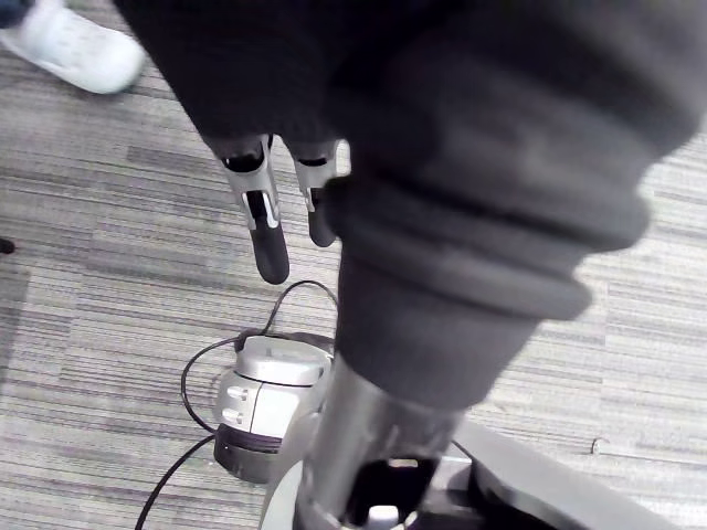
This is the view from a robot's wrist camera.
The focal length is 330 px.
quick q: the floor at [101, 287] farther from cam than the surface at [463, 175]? Yes
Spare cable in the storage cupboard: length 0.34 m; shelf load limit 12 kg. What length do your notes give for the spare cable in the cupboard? The spare cable is listed as 0.34 m long.
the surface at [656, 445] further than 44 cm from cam Yes
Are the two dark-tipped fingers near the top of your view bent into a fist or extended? The two dark-tipped fingers are extended.
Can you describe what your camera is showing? I see dark gripper fingers with metallic joints close to the camera, above a streaky gray floor with a white and gray device, a black cable and someone's white shoe.
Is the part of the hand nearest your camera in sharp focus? No, the dark part nearest the camera is blurry.
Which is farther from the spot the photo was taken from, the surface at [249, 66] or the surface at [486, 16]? The surface at [249, 66]
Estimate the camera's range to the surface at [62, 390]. 55 cm
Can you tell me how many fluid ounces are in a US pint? 16 US fluid ounces
